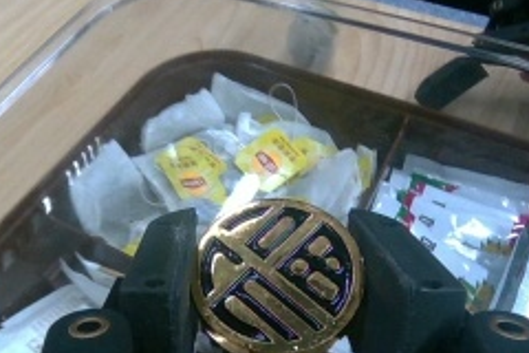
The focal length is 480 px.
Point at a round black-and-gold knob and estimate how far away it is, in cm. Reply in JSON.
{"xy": [278, 277], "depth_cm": 9.6}
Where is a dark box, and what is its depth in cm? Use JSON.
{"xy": [402, 104], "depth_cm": 22.7}
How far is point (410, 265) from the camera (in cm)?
8.1
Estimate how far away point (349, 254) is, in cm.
9.6
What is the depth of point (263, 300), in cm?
9.3
